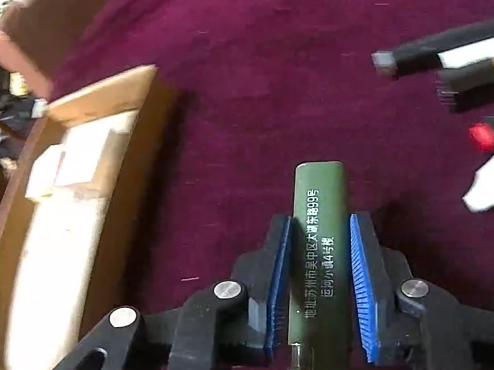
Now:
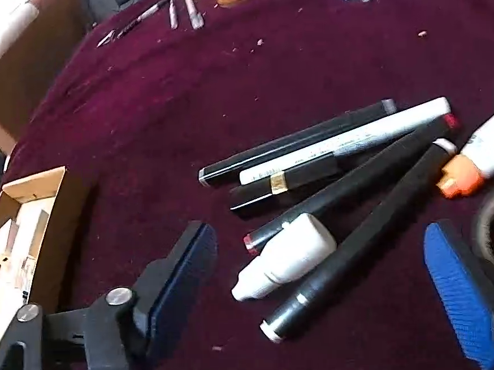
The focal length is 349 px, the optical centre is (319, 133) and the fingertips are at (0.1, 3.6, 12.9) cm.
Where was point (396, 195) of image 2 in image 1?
out of view
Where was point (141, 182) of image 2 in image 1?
[255, 84]
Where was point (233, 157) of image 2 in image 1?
[412, 44]
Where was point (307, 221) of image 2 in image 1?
out of view
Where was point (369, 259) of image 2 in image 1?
out of view
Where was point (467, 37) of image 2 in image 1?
out of view
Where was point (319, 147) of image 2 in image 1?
out of view
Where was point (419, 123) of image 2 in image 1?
out of view
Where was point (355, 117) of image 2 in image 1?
out of view
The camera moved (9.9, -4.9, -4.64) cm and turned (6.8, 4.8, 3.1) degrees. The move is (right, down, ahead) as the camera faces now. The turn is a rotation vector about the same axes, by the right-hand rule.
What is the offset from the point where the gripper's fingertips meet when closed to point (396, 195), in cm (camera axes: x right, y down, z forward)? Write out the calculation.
Match in image 1: out of view, so can't triangulate
Estimated depth ≈ 18.1 cm
Right of the camera = (x − centre x) × depth / focal length = (396 − 319) × 18.1 / 349 = 4.0 cm
Down from the camera = (y − centre y) × depth / focal length = (195 − 133) × 18.1 / 349 = 3.2 cm
Offset = (right, down, depth) − fingertips = (4.0, 3.2, 18.1) − (0.1, 3.6, 12.9) = (3.9, -0.4, 5.2) cm
Between the fingers? no
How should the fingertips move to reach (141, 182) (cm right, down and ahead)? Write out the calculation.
Match in image 1: (255, 84)
Lens distortion: too large to triangulate
Estimated depth ≈ 27.9 cm
Right of the camera ≈ -15.7 cm
Down from the camera ≈ 4.4 cm
Offset = (right, down, depth) − fingertips = (-15.7, 4.4, 27.9) − (0.1, 3.6, 12.9) = (-15.8, 0.8, 15.0) cm
Between the fingers? no
